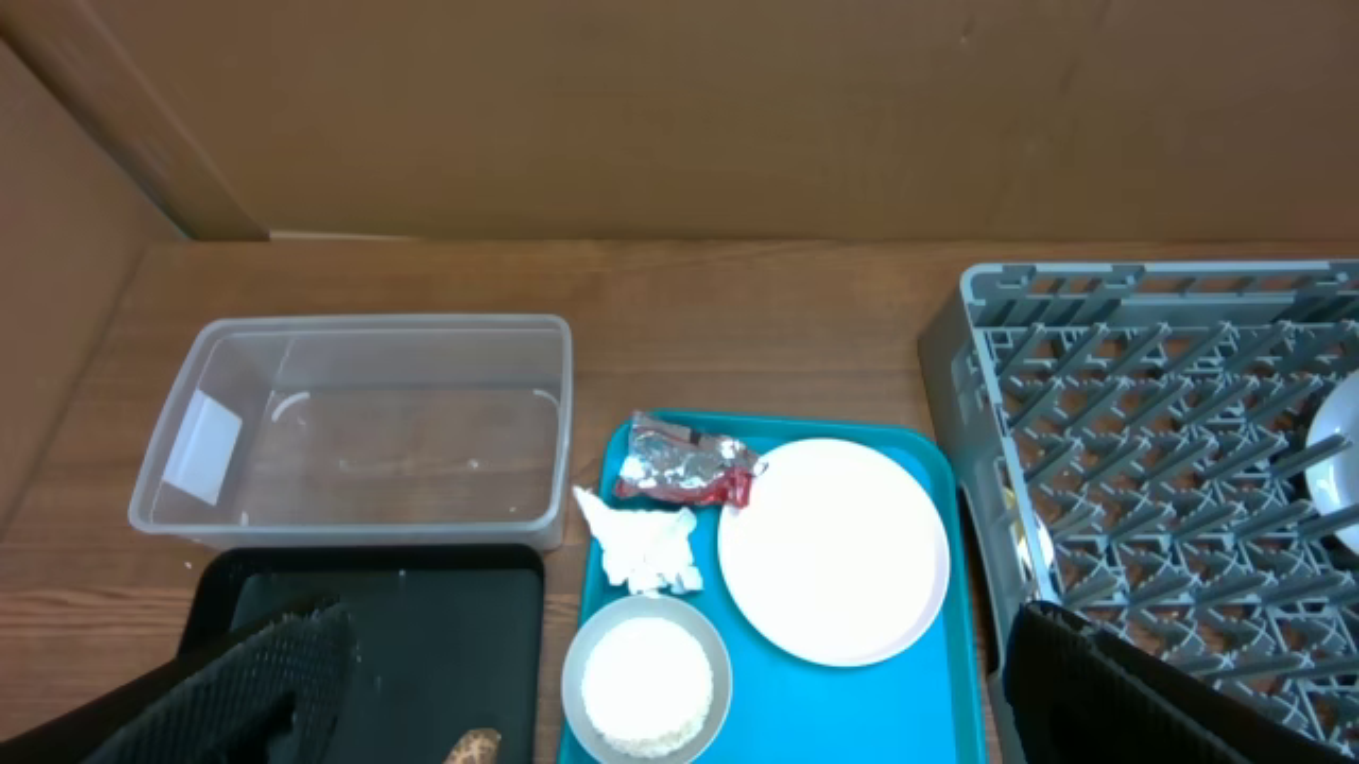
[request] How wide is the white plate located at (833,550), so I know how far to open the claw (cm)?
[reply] Roughly 17.3 centimetres
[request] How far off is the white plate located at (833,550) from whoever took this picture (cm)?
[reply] Roughly 57.1 centimetres
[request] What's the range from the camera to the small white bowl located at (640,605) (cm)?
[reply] Roughly 52.7 centimetres
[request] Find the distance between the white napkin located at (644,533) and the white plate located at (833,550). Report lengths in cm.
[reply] Roughly 15.7 centimetres
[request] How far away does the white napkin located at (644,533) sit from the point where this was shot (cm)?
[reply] Roughly 55.7 centimetres
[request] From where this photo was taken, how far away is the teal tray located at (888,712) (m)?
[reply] Roughly 0.515 metres
